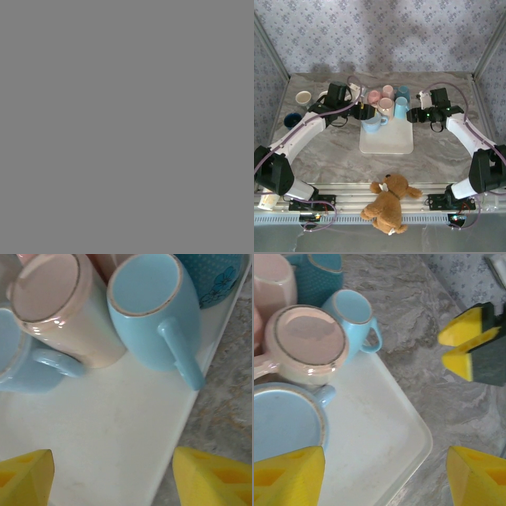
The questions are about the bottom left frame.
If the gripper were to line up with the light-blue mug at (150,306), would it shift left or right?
Hmm, right.
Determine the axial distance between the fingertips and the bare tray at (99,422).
The bare tray at (99,422): 13.6 centimeters.
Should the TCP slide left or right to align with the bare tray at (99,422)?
The bare tray at (99,422)? left.
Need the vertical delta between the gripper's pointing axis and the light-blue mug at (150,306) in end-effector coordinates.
5.7 centimeters up in the wrist view.
